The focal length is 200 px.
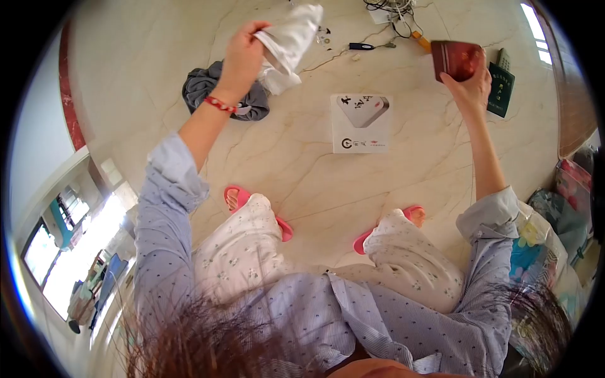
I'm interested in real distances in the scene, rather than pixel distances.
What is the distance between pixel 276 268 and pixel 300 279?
5.0cm

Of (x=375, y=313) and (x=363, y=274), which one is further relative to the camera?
(x=363, y=274)

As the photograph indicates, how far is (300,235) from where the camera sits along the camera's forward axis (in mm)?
652

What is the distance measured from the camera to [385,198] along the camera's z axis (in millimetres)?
513

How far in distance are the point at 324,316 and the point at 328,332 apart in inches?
0.87

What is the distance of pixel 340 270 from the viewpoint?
45.1cm

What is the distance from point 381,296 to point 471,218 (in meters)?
0.201

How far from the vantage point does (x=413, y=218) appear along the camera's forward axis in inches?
19.48

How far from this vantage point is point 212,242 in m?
0.260

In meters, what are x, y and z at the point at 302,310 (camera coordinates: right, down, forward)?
(-0.004, 0.126, 0.192)

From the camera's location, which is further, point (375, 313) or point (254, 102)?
point (254, 102)

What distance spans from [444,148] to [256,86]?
471 millimetres

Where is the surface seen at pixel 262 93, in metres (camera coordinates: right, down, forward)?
(-0.095, -0.223, 0.370)

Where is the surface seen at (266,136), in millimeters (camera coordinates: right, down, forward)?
(-97, -148, 454)

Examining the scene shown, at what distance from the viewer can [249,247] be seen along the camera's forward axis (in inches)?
11.15

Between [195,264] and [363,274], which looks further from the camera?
[363,274]

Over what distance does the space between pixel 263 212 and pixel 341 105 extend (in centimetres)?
30.0

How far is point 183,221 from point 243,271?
0.109 metres

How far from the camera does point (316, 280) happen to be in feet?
0.814

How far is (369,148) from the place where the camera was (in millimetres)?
383

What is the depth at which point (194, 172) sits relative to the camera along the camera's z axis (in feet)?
0.749
